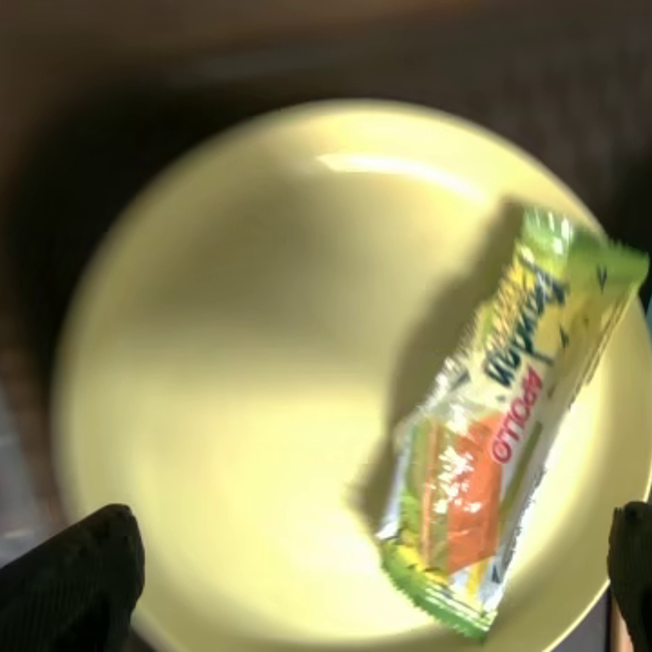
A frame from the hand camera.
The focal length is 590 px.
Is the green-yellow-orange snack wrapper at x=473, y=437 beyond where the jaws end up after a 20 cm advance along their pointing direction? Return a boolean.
false
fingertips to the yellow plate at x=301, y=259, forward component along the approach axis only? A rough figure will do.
about 12 cm
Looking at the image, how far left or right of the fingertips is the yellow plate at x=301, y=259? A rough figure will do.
2 cm to the left
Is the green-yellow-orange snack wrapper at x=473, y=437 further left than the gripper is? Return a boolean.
false
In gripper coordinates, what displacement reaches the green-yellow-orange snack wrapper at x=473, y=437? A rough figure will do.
3 cm to the right, 5 cm down and 9 cm forward
